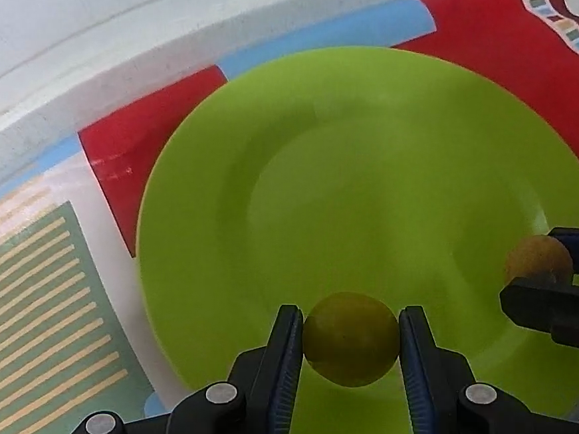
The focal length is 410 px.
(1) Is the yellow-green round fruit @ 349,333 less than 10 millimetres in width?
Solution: Nope
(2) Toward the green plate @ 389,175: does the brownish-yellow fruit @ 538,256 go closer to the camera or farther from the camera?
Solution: Farther
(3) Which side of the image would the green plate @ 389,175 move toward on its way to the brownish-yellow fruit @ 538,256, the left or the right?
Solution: Right
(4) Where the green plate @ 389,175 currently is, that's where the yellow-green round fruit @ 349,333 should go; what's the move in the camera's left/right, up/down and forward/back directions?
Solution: 19 millimetres to the right, 51 millimetres up and 89 millimetres forward
